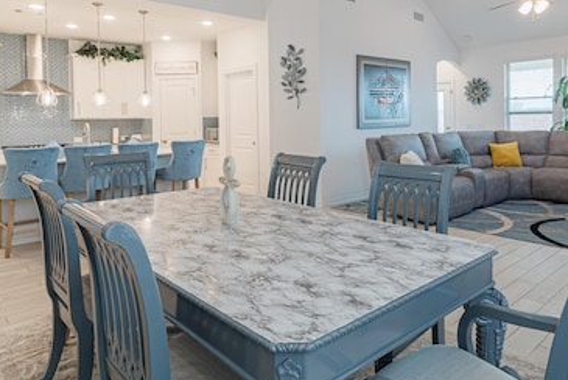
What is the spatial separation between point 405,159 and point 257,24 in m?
2.66

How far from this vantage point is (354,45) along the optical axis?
6.10 m

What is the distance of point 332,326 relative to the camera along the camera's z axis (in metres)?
1.05

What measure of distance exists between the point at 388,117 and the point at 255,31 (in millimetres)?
2490

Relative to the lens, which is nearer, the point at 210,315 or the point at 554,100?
the point at 210,315

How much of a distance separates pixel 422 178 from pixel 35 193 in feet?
5.73

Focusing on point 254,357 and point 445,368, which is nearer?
point 254,357

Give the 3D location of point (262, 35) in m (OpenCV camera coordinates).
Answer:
(-0.28, -2.08, 5.66)

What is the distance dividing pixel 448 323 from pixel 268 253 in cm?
161

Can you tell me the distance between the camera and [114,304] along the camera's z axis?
1.32 metres

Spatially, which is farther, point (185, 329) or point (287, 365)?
point (185, 329)

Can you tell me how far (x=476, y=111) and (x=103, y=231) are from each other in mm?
8938

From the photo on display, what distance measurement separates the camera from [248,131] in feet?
20.4

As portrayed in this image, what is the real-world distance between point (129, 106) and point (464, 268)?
7.05 meters

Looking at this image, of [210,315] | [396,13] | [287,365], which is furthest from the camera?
[396,13]

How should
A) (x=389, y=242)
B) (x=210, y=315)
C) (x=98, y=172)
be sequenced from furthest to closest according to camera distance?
(x=98, y=172), (x=389, y=242), (x=210, y=315)

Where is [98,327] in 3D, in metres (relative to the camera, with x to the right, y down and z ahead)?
(-0.56, 0.41, 1.47)

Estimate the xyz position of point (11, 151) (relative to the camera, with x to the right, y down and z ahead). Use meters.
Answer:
(-2.35, -0.36, 4.00)

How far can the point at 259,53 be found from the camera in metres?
5.75

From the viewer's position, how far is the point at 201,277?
1.38 meters

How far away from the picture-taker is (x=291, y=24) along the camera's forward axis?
5.64m

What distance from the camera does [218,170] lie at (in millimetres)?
7074

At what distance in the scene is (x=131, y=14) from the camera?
5352 millimetres
